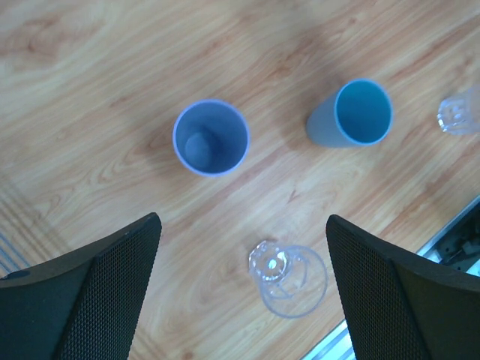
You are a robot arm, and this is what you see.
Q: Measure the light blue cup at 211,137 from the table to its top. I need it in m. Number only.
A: 0.102
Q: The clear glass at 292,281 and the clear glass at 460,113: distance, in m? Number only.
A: 0.391
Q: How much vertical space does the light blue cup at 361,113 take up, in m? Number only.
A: 0.105
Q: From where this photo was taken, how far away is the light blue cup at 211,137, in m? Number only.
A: 0.399
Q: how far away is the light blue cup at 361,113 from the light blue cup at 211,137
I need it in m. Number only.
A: 0.205
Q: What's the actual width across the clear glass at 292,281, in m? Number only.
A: 0.103
